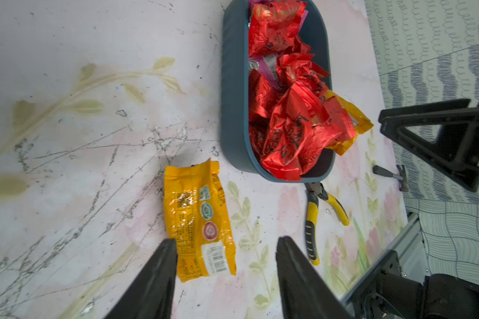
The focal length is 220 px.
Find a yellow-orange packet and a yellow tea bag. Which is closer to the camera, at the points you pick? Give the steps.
Yellow-orange packet: at (356, 119), depth: about 26.3 cm
Yellow tea bag: at (199, 219), depth: about 20.0 cm
Comparison: 20.0 < 26.3
Closer: yellow tea bag
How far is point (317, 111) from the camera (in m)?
0.231
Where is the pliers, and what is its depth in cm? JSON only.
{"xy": [313, 226], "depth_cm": 32.9}
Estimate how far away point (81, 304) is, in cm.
17.3
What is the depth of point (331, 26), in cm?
48.2
